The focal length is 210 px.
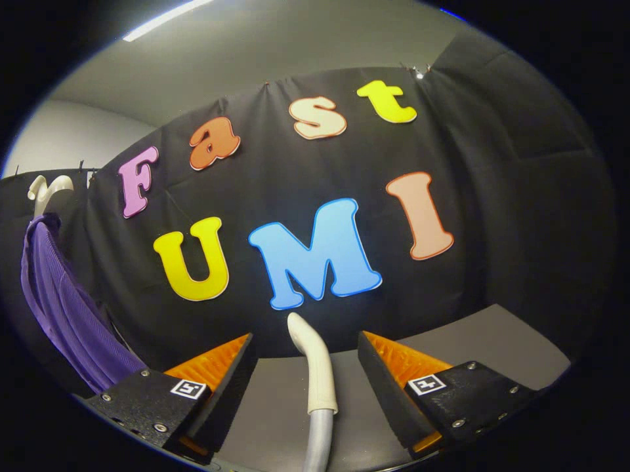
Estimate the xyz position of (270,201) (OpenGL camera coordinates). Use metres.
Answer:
(-0.138, 0.125, -0.657)

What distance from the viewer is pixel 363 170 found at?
0.621 metres

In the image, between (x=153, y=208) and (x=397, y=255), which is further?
(x=153, y=208)

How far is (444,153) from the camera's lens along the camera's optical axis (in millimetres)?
576

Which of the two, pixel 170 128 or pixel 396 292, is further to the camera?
pixel 170 128

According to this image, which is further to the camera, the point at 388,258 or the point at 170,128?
the point at 170,128

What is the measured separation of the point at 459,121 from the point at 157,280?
4.200 feet

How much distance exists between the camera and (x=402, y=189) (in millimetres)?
601

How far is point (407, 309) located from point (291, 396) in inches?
18.34

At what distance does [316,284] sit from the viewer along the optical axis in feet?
2.028

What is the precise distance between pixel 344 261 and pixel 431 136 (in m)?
0.578

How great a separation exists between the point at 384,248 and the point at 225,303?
21.64 inches

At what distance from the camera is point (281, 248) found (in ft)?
2.096

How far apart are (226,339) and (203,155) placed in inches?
30.99

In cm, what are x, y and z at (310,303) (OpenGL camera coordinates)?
(-1.1, -23.2, -61.8)

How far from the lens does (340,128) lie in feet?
2.098

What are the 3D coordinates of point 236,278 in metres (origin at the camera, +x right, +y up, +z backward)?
(-0.253, -0.156, -0.651)

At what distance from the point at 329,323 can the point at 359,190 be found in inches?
18.46

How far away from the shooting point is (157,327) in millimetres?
599

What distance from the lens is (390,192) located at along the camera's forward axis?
605 millimetres

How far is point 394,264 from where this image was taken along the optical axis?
59.5 centimetres
